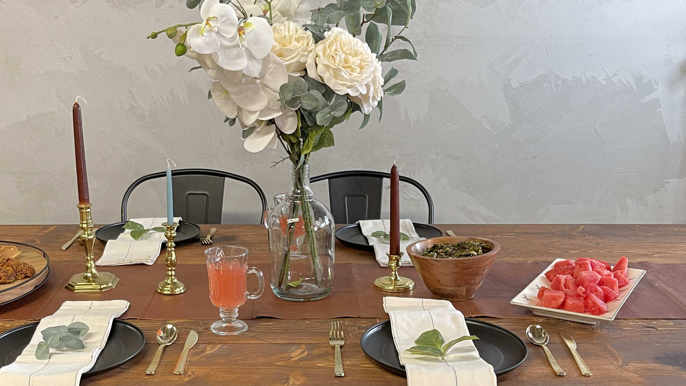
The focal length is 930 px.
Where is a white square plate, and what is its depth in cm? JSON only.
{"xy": [574, 315], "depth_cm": 169.8}
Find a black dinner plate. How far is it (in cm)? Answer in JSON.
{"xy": [486, 346], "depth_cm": 159.2}
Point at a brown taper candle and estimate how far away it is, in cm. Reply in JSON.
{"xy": [80, 155], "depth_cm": 170.4}
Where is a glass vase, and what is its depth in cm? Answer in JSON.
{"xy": [301, 243], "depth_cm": 180.1}
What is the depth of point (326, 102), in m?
1.61
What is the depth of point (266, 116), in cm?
163.8
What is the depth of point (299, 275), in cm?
185.7
